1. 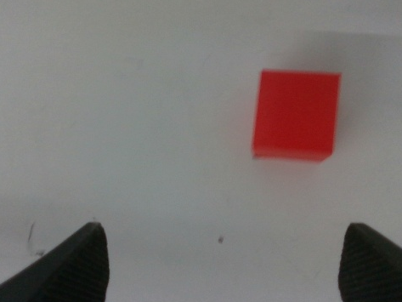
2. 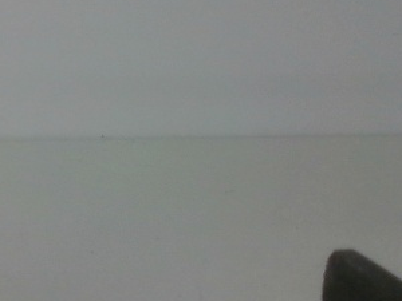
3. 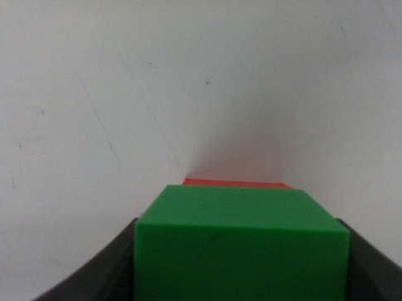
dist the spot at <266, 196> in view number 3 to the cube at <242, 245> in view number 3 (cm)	4.1
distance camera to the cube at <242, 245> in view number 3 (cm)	9.3
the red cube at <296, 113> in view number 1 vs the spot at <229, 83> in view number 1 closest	red cube at <296, 113> in view number 1
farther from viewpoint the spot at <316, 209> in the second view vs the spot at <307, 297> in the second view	spot at <316, 209> in the second view
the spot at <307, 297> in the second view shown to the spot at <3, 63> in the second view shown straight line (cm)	36.9
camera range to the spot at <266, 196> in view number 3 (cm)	13.2
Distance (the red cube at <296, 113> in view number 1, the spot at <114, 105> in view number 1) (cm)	14.5
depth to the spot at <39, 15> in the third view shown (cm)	18.5
